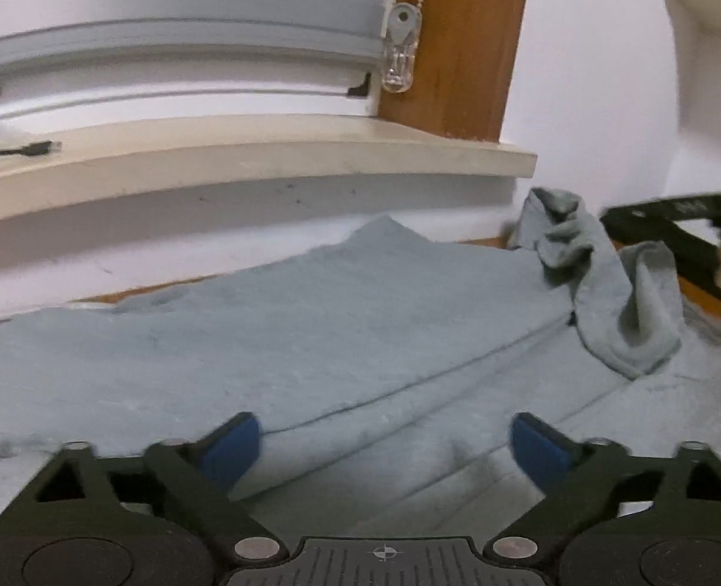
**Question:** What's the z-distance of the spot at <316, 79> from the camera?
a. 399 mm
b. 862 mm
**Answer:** a

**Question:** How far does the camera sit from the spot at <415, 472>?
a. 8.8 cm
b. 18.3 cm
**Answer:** b

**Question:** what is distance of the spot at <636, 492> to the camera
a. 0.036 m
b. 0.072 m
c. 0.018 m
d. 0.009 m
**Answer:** b

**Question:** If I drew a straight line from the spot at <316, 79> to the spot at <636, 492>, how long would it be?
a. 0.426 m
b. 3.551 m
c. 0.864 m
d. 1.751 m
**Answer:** a

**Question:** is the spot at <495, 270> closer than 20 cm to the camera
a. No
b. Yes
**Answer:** a

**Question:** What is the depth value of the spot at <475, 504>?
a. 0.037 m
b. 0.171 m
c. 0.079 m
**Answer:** b

